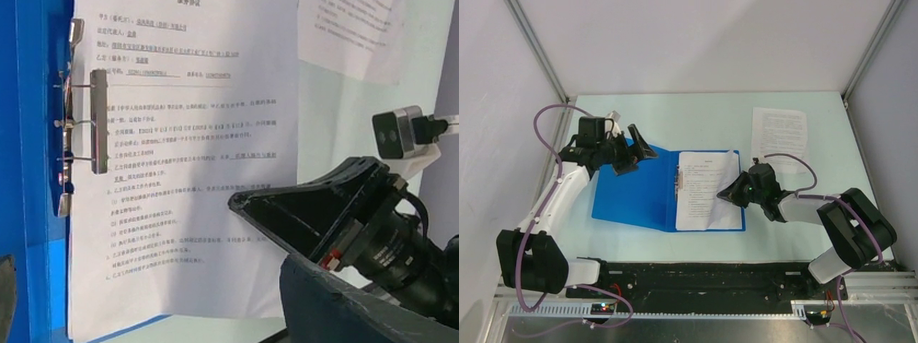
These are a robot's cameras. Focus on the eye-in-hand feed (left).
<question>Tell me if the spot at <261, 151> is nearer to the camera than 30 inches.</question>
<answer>yes</answer>
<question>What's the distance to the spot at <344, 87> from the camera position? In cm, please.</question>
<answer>58.7 centimetres</answer>
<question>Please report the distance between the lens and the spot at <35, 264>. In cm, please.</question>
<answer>30.8 centimetres</answer>
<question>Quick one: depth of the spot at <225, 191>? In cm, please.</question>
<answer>44.7 centimetres</answer>
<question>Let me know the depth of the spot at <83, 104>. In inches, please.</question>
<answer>12.3 inches</answer>
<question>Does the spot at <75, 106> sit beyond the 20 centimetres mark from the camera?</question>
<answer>yes</answer>
